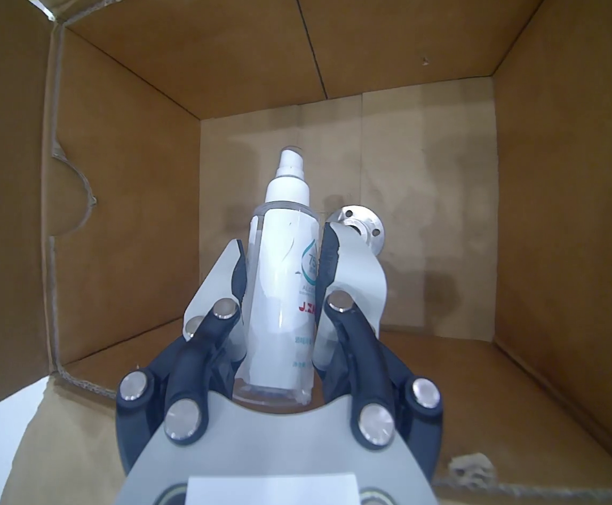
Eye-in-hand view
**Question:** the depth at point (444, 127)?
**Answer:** 221 millimeters

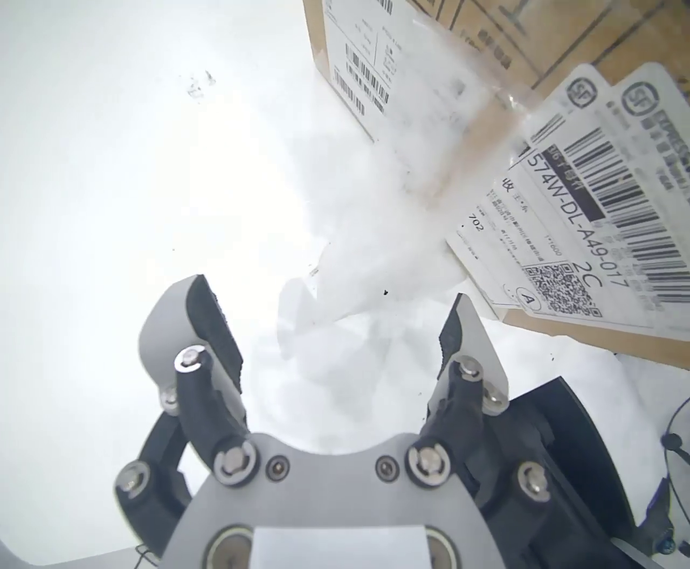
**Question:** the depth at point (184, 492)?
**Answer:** 66 millimeters

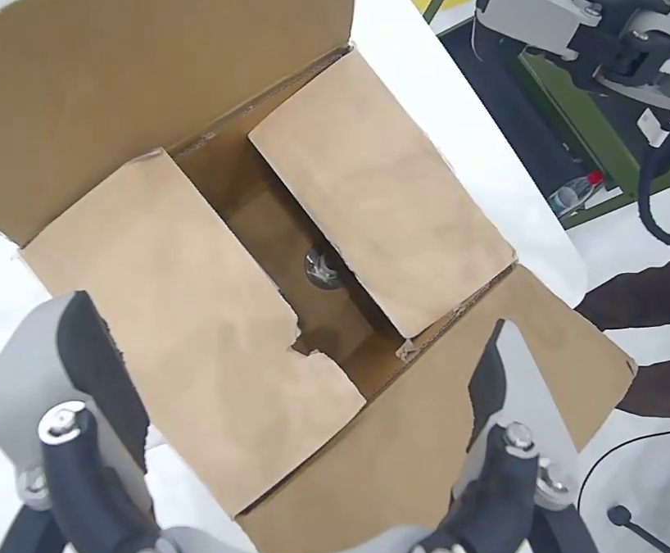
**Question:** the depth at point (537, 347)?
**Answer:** 305 millimeters

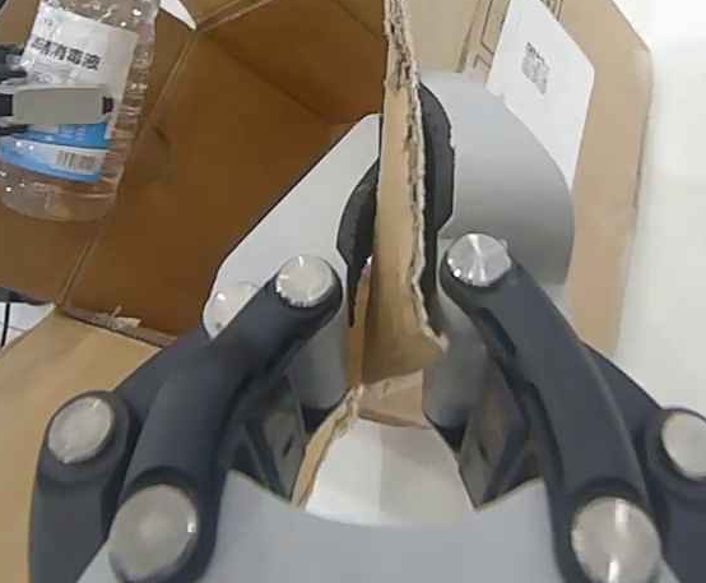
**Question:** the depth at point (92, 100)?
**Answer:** 328 millimeters

